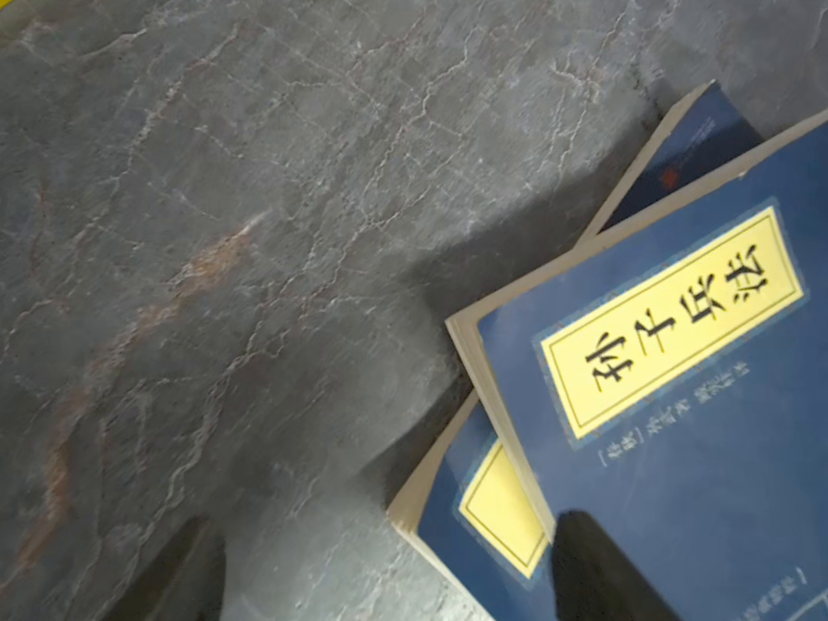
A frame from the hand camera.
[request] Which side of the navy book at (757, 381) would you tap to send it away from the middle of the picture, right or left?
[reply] left
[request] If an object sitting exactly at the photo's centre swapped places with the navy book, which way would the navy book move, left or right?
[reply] left
